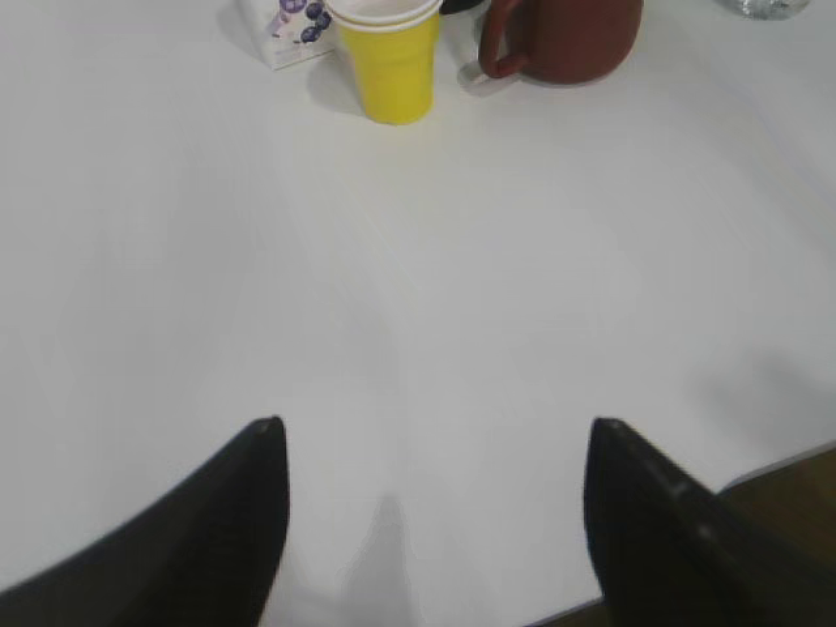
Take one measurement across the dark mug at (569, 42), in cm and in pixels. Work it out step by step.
Physical span ≈ 10.5 cm
Edge pixels: (481, 42), (634, 42)
Span in the image = 634 - 481 = 153 px
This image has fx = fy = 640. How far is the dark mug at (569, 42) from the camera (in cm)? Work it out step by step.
Depth = focal length × physical span / span in the image = 640 × 10.5 / 153 = 43.9 cm
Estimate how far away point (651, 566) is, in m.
0.089
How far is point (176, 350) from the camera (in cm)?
33.4
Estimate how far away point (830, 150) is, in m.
0.386
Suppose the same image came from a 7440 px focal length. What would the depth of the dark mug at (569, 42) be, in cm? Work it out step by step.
Depth = focal length × physical span / span in the image = 7440 × 10.5 / 153 = 510.6 cm
